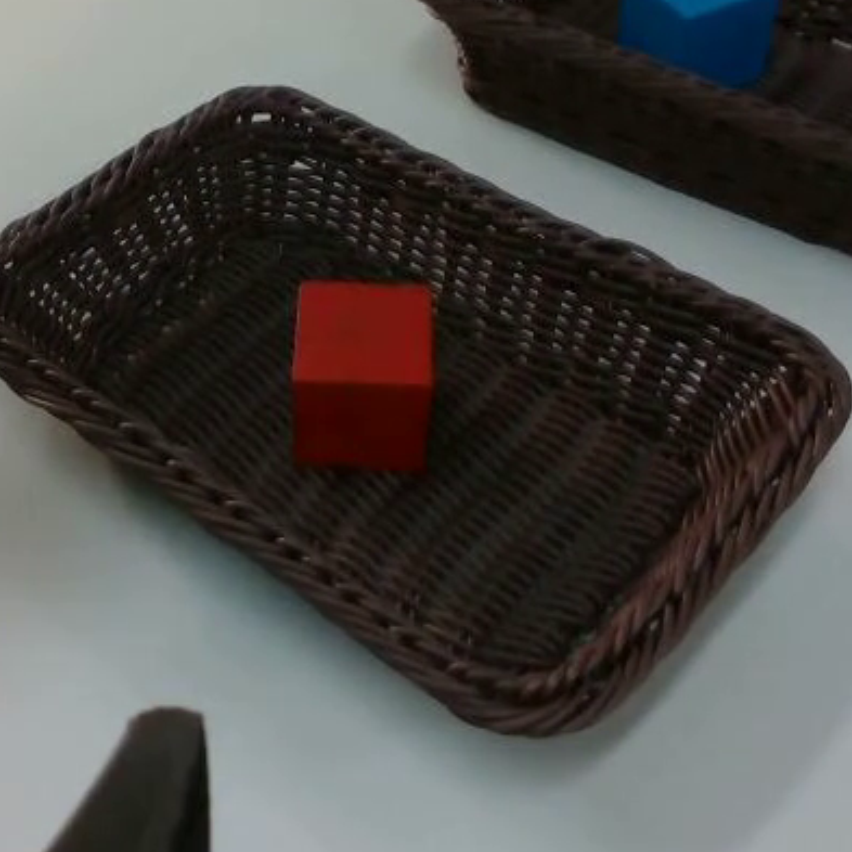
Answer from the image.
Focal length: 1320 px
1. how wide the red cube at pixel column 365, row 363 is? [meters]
0.049
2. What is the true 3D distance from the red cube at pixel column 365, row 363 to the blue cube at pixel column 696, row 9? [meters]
0.258
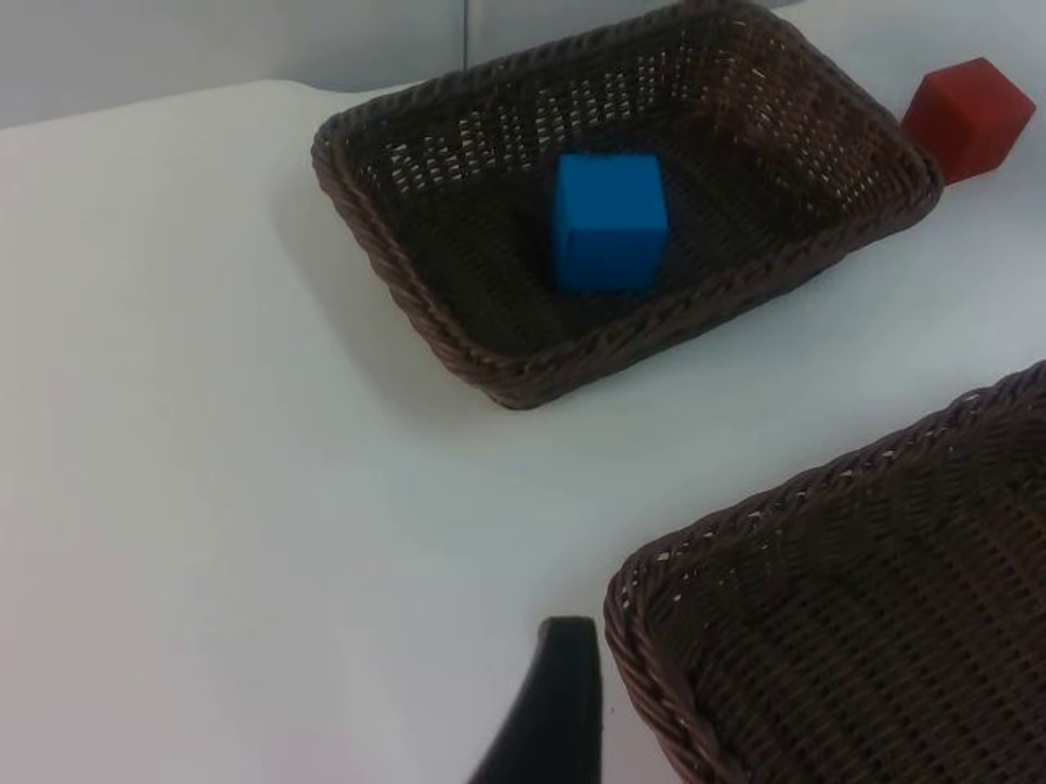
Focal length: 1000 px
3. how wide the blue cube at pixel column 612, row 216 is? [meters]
0.056
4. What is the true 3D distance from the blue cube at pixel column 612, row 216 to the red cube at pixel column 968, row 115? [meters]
0.250
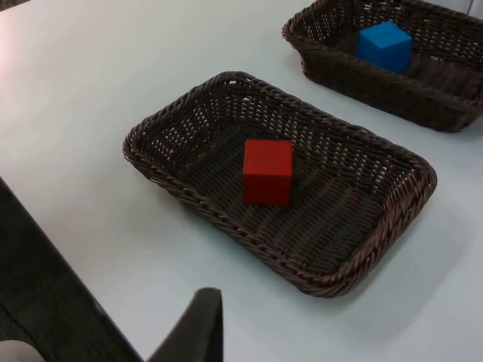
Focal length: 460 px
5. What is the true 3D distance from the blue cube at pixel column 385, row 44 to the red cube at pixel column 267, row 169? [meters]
0.263
